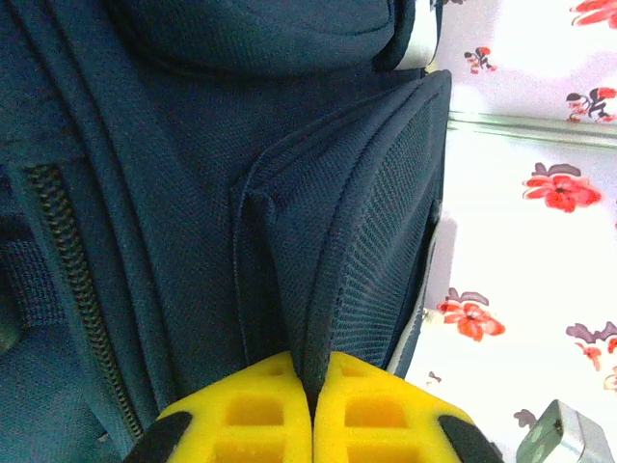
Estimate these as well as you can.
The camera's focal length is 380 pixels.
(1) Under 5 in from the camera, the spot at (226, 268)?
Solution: yes
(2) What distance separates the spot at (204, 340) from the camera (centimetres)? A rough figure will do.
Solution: about 9 cm
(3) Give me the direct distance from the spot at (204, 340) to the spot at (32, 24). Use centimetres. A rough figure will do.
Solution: about 7 cm
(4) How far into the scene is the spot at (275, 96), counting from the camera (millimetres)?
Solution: about 114 mm
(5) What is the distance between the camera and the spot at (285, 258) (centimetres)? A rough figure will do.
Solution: about 8 cm
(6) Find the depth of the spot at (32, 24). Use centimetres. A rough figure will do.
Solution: about 6 cm
